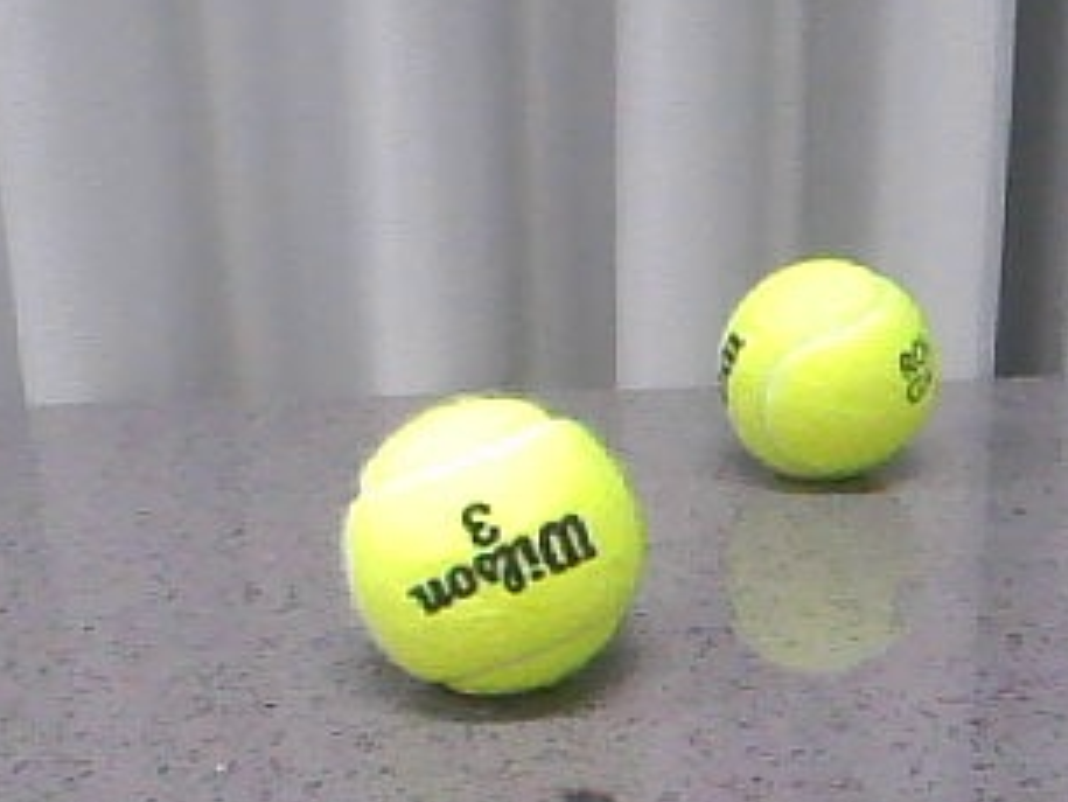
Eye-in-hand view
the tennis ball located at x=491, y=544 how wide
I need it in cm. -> 6.5 centimetres
